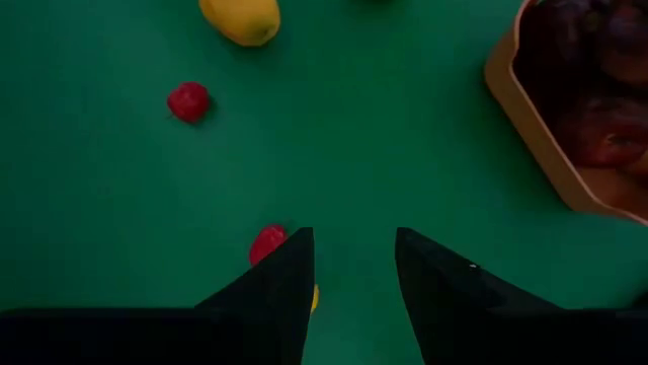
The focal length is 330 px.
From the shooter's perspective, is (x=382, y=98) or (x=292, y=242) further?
(x=382, y=98)

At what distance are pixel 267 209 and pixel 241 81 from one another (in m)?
0.121

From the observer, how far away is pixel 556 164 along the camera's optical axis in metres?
0.277

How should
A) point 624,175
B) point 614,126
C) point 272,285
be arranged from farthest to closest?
point 624,175, point 614,126, point 272,285

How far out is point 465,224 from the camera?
301 millimetres

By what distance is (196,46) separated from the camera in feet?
1.015

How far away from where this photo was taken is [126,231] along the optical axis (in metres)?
0.289

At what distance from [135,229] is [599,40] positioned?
401 mm

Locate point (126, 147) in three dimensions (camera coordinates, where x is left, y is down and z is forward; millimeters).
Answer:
(182, -34, 297)

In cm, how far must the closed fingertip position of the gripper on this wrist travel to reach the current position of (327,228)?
18.9

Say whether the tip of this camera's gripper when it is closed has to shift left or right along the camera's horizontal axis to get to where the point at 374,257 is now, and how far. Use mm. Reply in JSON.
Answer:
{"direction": "right", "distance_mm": 31}

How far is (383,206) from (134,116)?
0.241 m

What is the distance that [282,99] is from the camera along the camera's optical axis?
307 millimetres

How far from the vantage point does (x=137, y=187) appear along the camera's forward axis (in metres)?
0.294

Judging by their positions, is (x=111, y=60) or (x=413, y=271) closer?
(x=413, y=271)

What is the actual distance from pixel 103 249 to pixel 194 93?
0.158 meters

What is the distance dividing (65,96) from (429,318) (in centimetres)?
36.2

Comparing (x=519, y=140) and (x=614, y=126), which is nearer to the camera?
(x=614, y=126)

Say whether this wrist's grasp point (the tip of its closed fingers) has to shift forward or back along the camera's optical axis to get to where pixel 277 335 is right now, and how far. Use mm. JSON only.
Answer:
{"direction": "back", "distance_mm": 49}

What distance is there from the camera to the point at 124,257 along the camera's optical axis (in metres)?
0.287

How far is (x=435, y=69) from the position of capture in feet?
1.034

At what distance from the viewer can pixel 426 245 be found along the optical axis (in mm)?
91

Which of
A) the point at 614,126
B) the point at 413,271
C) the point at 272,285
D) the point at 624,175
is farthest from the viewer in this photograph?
the point at 624,175

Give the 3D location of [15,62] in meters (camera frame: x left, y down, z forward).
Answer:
(0.285, -0.112, 0.301)

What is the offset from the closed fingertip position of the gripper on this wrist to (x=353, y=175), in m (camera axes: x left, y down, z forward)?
(-0.014, -0.027, 0.193)

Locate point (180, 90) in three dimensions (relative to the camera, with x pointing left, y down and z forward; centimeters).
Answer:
(12.3, -7.9, 27.6)

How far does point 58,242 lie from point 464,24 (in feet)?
1.391
